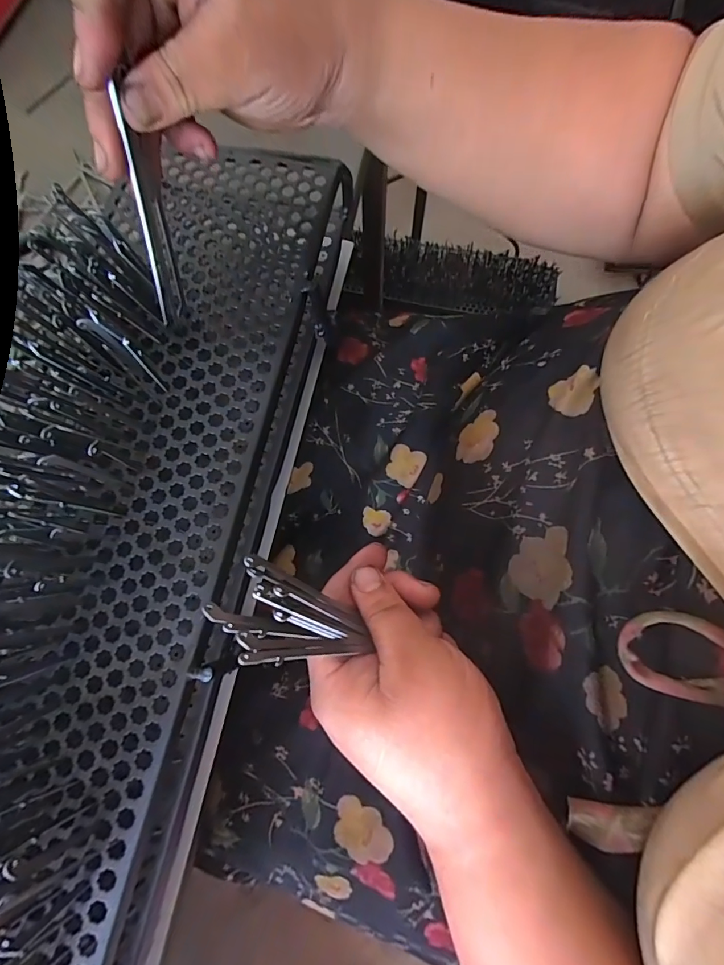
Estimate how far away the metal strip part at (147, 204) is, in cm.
21.5
